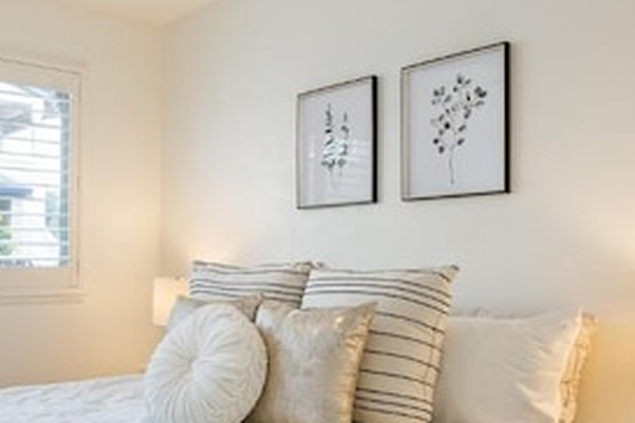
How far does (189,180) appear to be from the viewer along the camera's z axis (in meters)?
4.01

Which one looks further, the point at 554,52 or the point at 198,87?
the point at 198,87

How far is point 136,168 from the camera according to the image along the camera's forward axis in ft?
13.3

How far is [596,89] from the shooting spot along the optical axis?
2.59 meters

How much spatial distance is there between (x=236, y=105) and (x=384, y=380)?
6.61 ft

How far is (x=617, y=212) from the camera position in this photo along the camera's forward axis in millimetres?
2517

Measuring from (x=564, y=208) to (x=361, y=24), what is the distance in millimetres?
1189

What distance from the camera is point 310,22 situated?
3.45m

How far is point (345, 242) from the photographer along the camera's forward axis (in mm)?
3240

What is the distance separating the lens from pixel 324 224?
333 centimetres

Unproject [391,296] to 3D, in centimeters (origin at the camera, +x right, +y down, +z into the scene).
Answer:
(22, 27, 234)

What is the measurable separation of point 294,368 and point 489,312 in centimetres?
89

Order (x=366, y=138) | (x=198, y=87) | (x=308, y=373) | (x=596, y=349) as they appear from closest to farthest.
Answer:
(x=308, y=373) → (x=596, y=349) → (x=366, y=138) → (x=198, y=87)

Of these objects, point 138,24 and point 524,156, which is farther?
point 138,24

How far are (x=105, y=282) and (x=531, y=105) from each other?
236 cm

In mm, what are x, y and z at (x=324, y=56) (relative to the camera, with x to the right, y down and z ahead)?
(4, -699, 3380)

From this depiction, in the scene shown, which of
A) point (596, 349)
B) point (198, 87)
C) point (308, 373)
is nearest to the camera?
point (308, 373)

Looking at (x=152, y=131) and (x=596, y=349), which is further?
(x=152, y=131)

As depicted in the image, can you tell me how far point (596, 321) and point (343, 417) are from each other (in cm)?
95

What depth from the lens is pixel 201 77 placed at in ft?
13.1

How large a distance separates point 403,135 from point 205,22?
5.04ft

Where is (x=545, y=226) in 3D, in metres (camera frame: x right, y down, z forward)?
(0.75, 0.06, 2.67)

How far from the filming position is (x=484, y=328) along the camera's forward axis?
94.2 inches
